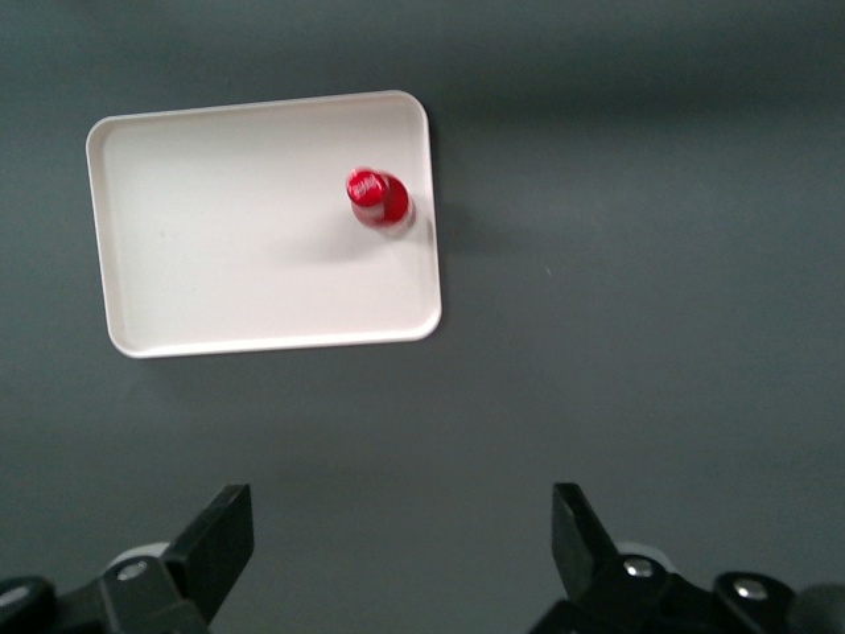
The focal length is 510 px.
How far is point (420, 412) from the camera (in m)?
0.580
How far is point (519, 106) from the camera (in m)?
0.552
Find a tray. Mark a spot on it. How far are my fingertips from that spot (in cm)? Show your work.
Where the fingertips would meet: at (396, 492), depth ≈ 15.5 cm
Tray: at (235, 250), depth ≈ 56.9 cm
Forward = object depth - fingertip depth = 56.9 - 15.5 = 41.4 cm
Right of the fingertips ≈ -20.7 cm
Down from the fingertips ≈ -12.9 cm
Straight-line distance = sqrt(forward^2 + right^2 + down^2) = sqrt(41.4^2 + (-20.7)^2 + (-12.9)^2) = 48.1 cm
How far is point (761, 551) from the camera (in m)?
0.585
